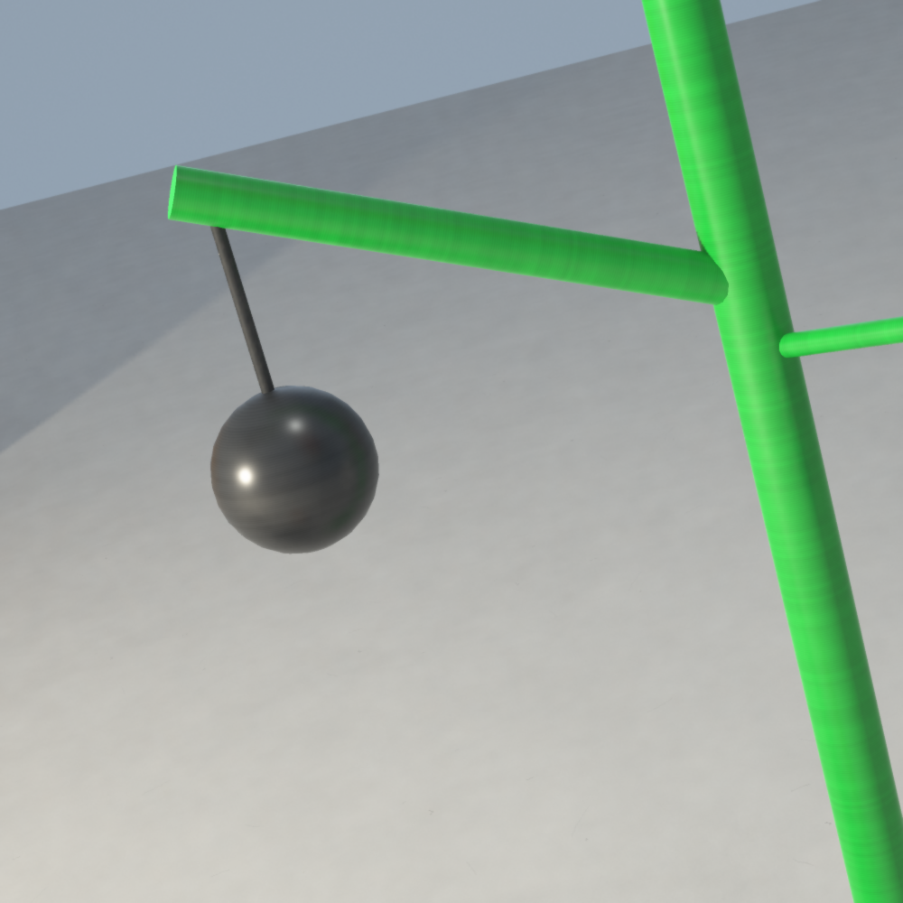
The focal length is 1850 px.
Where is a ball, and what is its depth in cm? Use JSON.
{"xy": [294, 470], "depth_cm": 44.9}
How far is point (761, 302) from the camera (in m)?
0.478
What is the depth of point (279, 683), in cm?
121.3
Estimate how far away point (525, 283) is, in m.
2.224
